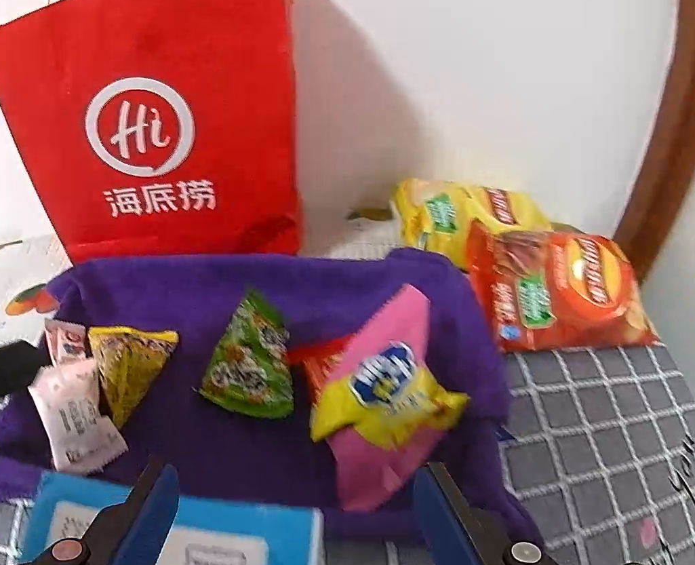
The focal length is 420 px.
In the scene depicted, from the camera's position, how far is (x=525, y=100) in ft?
1.348

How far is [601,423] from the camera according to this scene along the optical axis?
0.278 metres

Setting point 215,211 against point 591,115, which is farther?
point 591,115

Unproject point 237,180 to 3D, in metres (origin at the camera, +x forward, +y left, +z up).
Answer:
(0.310, 0.082, 0.081)

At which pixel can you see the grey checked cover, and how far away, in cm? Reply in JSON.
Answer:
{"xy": [594, 475], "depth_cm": 24.3}

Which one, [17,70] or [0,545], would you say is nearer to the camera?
[0,545]

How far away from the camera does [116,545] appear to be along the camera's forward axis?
0.062 meters

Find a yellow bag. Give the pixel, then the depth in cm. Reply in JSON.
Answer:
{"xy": [465, 218], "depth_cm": 38.4}

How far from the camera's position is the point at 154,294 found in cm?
33.3

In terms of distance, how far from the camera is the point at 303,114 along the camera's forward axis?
404 mm

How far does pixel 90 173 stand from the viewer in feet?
0.931

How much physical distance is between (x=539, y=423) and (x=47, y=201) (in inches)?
17.34

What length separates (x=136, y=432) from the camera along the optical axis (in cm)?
24.5

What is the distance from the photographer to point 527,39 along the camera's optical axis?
1.190 feet

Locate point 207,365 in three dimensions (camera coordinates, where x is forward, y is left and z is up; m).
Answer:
(0.293, 0.103, -0.060)

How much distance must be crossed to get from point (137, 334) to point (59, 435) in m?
0.094

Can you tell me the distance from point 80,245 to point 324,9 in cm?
31.8

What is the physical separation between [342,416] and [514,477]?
13.4 cm

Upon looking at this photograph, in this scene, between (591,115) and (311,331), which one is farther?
(591,115)

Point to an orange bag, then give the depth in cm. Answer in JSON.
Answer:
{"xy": [560, 299], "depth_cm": 31.9}

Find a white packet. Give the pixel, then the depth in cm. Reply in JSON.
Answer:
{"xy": [76, 418], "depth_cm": 21.1}
